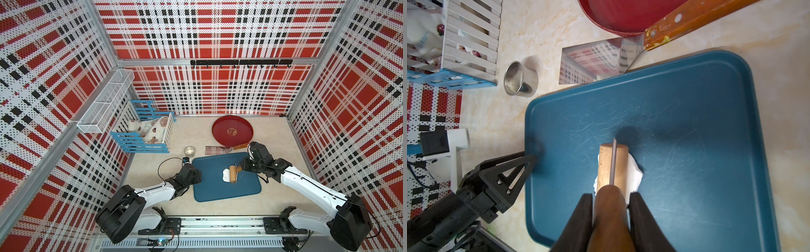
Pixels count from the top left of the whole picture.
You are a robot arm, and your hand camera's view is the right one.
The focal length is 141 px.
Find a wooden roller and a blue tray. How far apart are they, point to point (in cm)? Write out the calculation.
Wooden roller: at (604, 165), depth ≈ 16.3 cm
Blue tray: at (690, 130), depth ≈ 17.8 cm
Offset in the image plane ≈ 11.4 cm
Depth offset = 17.8 - 16.3 = 1.5 cm
Straight-line distance = √(offset in the image plane² + depth offset²) = √(11.4² + 1.5²) = 11.5 cm
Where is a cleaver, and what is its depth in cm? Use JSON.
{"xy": [590, 65], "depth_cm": 25.4}
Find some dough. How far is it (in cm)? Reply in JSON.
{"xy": [633, 174], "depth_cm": 19.4}
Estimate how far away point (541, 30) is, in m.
0.32
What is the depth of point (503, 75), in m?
0.38
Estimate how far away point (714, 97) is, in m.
0.17
